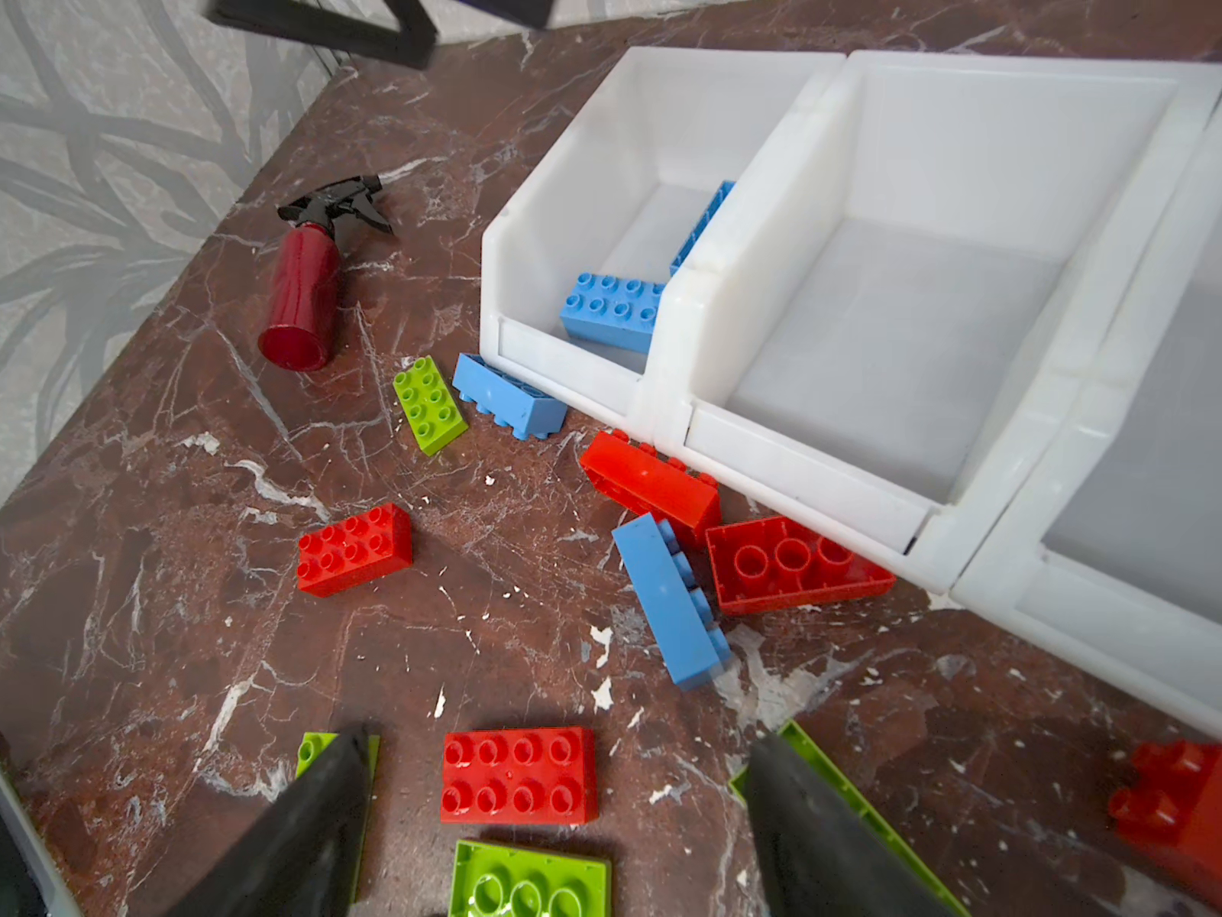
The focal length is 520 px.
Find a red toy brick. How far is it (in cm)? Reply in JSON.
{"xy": [352, 552], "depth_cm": 29.0}
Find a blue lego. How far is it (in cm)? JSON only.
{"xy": [678, 613], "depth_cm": 20.5}
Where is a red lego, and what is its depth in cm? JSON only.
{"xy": [515, 775], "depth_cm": 21.2}
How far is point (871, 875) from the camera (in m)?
0.060
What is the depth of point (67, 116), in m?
0.514
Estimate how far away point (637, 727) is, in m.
0.221
